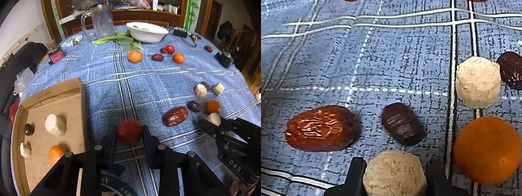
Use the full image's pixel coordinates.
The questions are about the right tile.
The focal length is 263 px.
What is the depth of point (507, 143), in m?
0.109
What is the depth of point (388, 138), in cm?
15.1
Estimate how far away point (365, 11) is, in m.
0.241
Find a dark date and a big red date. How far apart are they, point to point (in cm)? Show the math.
Dark date: at (403, 124), depth ≈ 14.0 cm
Big red date: at (323, 129), depth ≈ 14.1 cm
Gap across the image ≈ 4.4 cm
Depth gap = 14.1 − 14.0 = 0.1 cm
Straight-line distance = √(gap across the image² + depth gap²) = √(4.4² + 0.1²) = 4.4 cm
